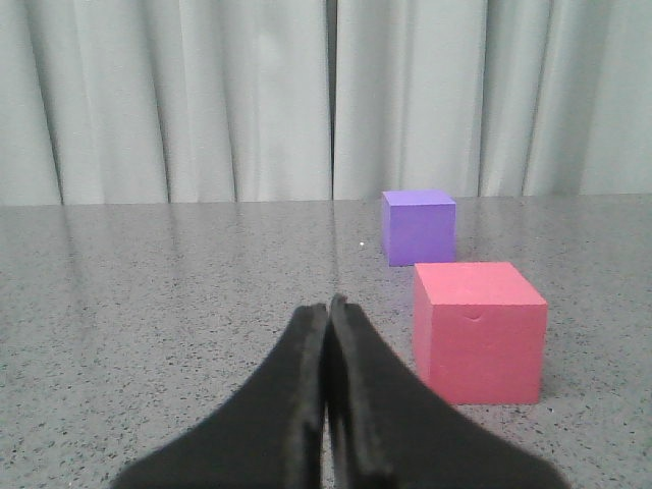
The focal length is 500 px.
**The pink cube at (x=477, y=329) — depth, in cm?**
26.3 centimetres.

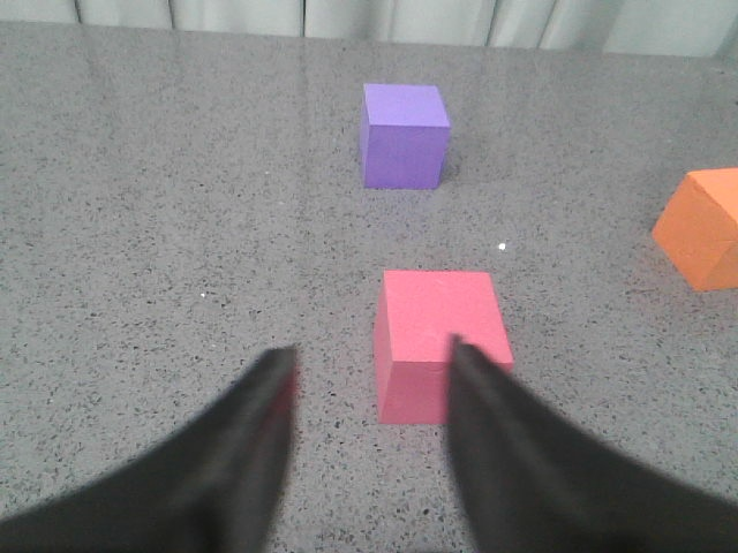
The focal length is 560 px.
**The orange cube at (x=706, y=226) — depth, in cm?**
38.6 centimetres.

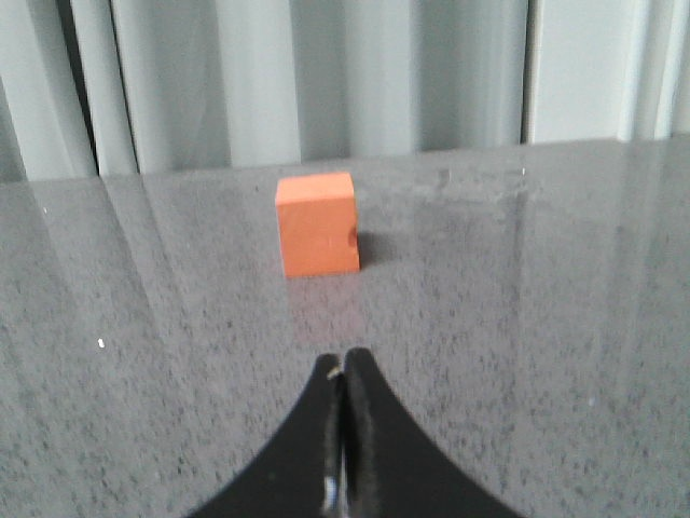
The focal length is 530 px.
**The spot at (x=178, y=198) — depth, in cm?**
62.6 centimetres.

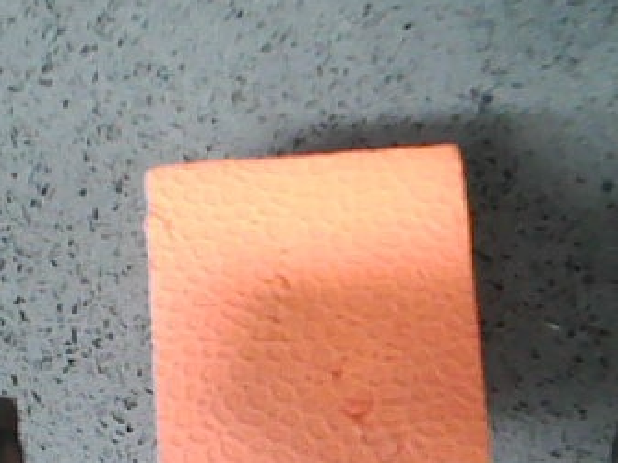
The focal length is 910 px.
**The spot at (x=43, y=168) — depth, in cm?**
23.9 centimetres.

